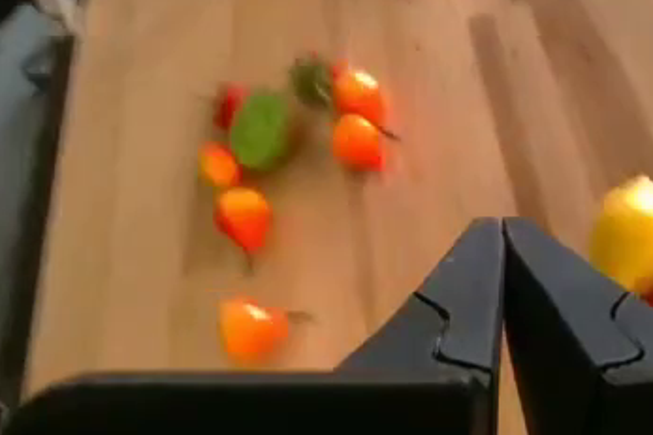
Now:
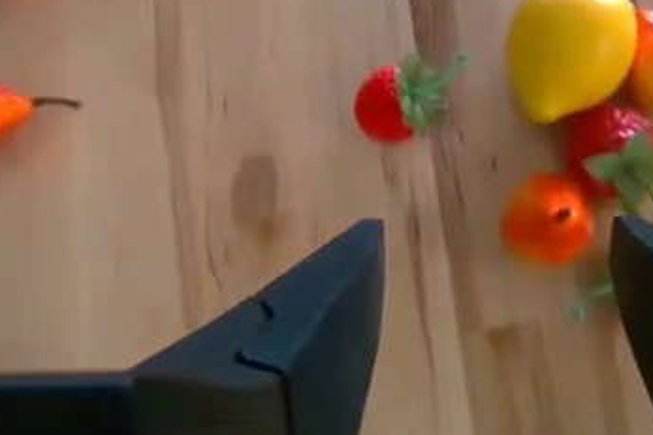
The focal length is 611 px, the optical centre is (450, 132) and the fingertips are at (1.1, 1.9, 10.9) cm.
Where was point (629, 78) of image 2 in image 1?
out of view
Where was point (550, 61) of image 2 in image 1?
[616, 252]
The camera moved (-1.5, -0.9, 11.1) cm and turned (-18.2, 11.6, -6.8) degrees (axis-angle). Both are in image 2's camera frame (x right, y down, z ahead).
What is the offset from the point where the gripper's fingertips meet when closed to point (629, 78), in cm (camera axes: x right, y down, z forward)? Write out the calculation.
In image 1: out of view, so can't triangulate
Depth by eye: about 21.2 cm
Right of the camera = (x - centre x) * depth / focal length = (629 - 450) * 21.2 / 611 = 6.2 cm
Down from the camera = (y - centre y) * depth / focal length = (78 - 132) * 21.2 / 611 = -1.9 cm
From the fingertips = (right, down, depth) - fingertips = (6.2, -1.9, 21.2) - (1.1, 1.9, 10.9) = (5.1, -3.8, 10.3) cm
Would the fingertips close on that exact spot? no
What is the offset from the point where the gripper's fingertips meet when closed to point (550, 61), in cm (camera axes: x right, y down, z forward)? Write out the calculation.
In image 1: (616, 252)
Lens distortion: small
Corrected for the turn = (616, 252) rotated by (18.2, -11.6, 6.8) degrees = (483, 66)
Parallax in x = 483 - 550 = -67 px
Pixels from centre = 483 - 450 = 33 px
Depth = (focal length * move right - pixels from centre * move ahead) / parallax = (611 * (-1.5) - 33 * 11.1) / (-67) = (-916.5 - 366.3) / (-67) = -1282.8 / (-67) = 19.1 cm
Right of the camera = (x - centre x) * depth / focal length = (550 - 450) * 19.1 / 611 = 3.1 cm
Down from the camera = (y - centre y) * depth / focal length = (61 - 132) * 19.1 / 611 = -2.2 cm
From the fingertips = (right, down, depth) - fingertips = (3.1, -2.2, 19.1) - (1.1, 1.9, 10.9) = (2.0, -4.1, 8.2) cm
Would the fingertips close on that exact spot? no
